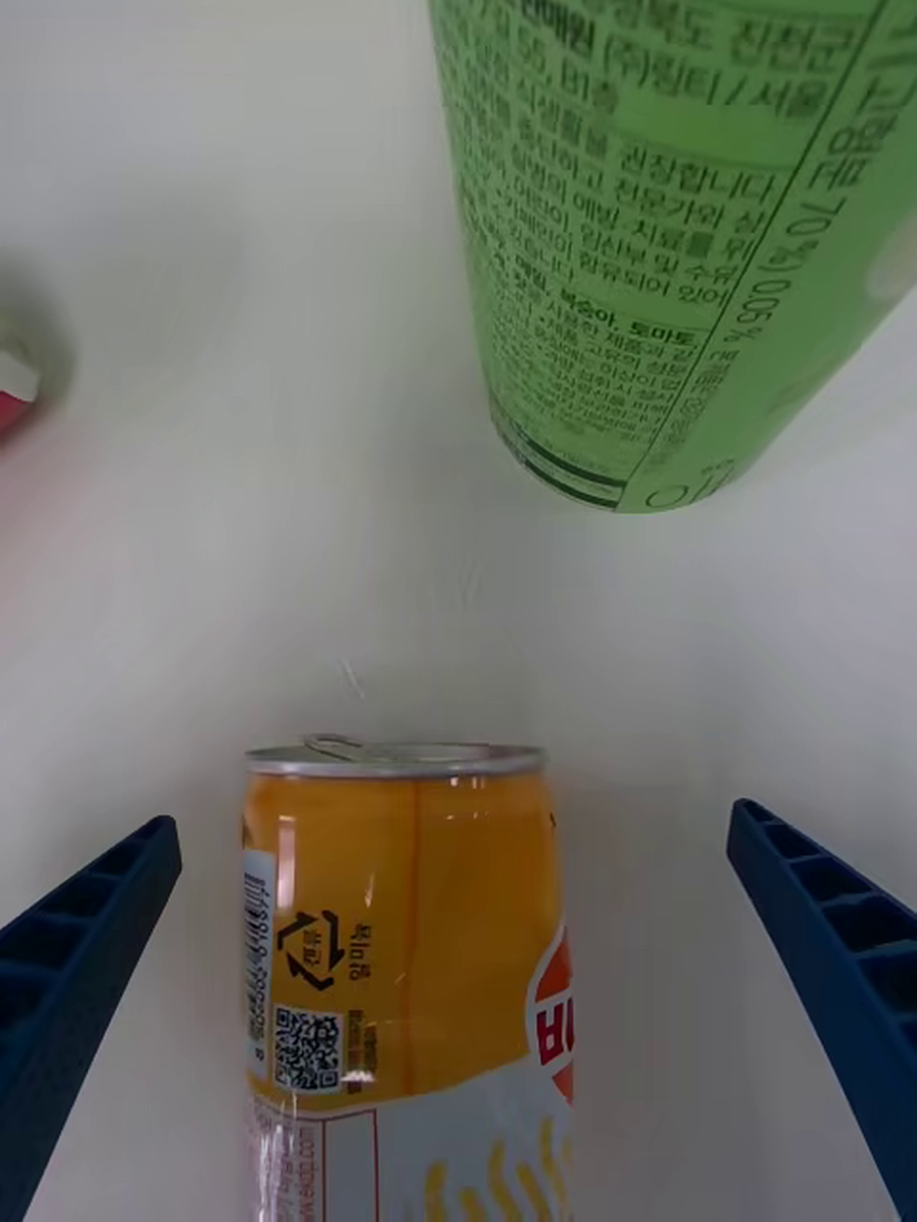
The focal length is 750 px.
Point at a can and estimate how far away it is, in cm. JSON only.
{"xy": [404, 957], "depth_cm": 10.2}
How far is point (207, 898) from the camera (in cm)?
15.6
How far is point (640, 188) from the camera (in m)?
0.061
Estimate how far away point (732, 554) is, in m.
0.156
